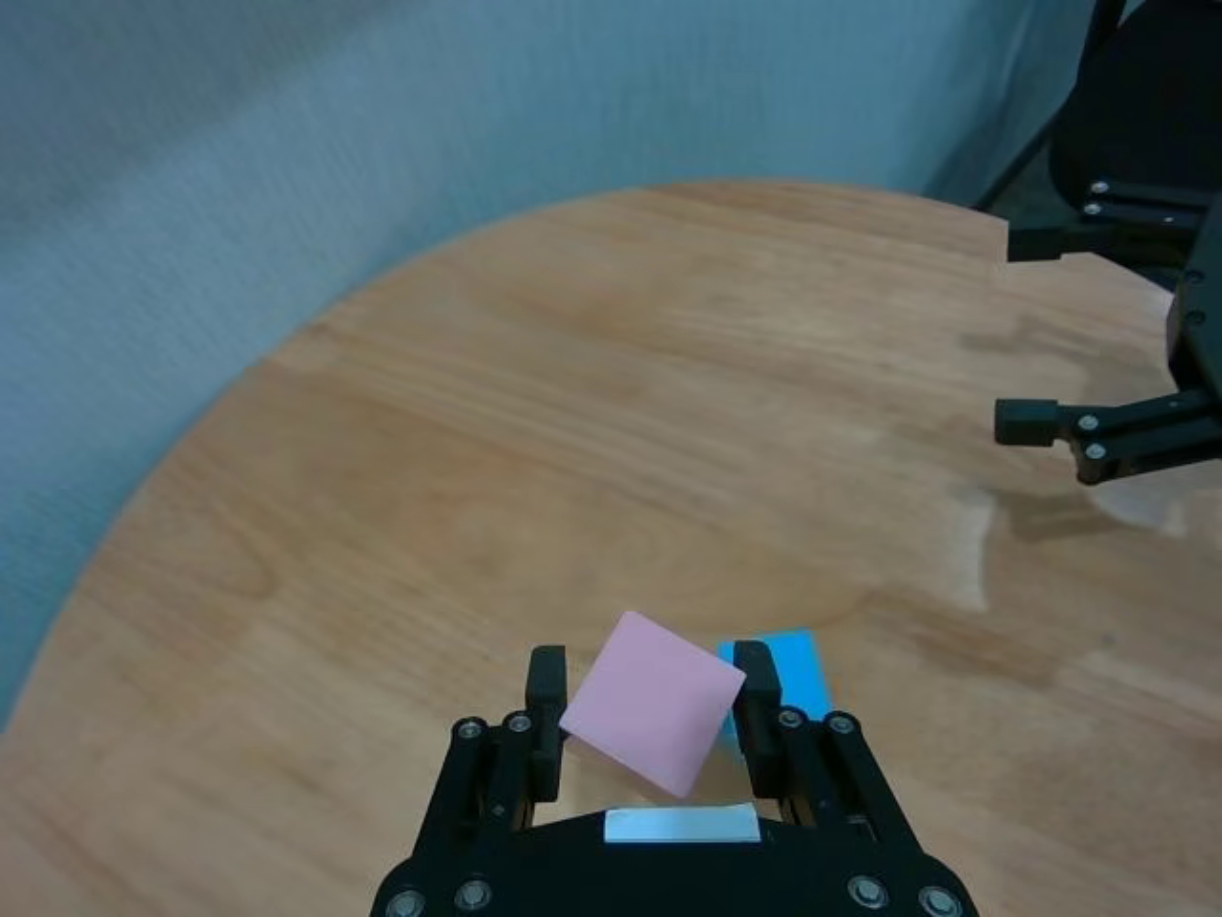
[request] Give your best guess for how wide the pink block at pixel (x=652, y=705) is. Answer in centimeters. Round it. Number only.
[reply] 3
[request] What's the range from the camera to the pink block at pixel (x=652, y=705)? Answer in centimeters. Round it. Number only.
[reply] 16
